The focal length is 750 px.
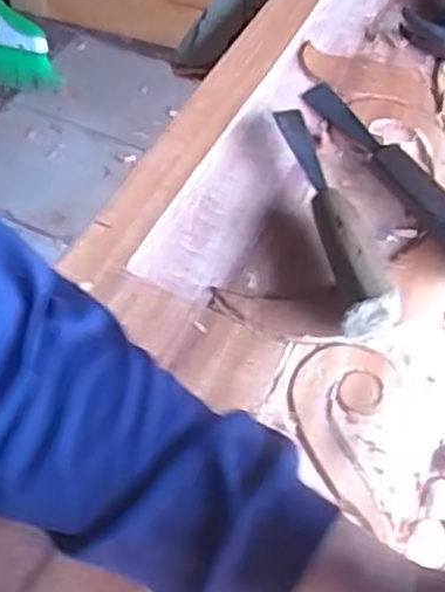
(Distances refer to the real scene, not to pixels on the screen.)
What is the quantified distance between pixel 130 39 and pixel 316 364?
1.704 m

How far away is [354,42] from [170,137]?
0.640 feet

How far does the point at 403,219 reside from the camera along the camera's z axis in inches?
21.09

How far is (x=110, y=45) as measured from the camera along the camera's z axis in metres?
1.989

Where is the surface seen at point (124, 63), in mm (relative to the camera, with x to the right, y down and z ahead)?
(-255, -608, 1950)

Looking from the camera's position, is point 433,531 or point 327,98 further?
point 327,98

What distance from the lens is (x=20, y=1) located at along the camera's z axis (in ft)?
6.803

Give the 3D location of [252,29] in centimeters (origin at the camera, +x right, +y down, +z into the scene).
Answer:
(2.6, -24.2, 66.1)

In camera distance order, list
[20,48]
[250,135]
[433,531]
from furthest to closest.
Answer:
1. [20,48]
2. [250,135]
3. [433,531]

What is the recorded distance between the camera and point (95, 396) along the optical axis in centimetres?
36.3

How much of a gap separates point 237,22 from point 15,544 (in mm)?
490

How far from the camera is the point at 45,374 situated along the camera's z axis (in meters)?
0.358

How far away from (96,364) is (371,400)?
18.5 centimetres

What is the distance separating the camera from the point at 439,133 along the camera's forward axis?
22.95 inches

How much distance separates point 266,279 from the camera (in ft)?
1.716

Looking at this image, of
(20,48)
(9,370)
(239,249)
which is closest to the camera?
(9,370)

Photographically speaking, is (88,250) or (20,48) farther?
(20,48)

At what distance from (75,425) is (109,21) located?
183.4cm

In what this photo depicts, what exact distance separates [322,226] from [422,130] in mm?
145

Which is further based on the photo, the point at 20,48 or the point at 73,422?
the point at 20,48

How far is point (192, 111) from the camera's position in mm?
607

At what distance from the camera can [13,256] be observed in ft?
1.218

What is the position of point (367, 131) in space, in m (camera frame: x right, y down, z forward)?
(0.115, -0.131, 0.579)
